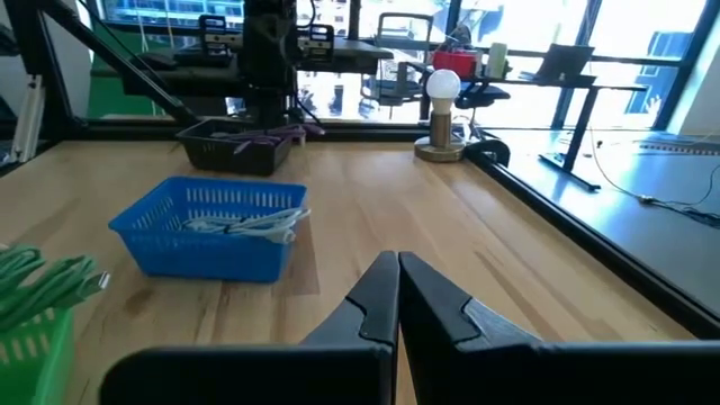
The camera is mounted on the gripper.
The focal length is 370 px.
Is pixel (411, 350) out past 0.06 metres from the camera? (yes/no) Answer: yes
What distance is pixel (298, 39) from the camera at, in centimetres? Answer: 53.4 centimetres or so.
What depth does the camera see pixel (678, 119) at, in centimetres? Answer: Roughly 431.9 centimetres from the viewpoint.
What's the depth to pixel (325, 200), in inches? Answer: Depth: 20.0 inches.
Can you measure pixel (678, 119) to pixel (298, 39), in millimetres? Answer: About 5443 millimetres.
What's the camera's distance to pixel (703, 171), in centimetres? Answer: Maybe 342.7 centimetres.
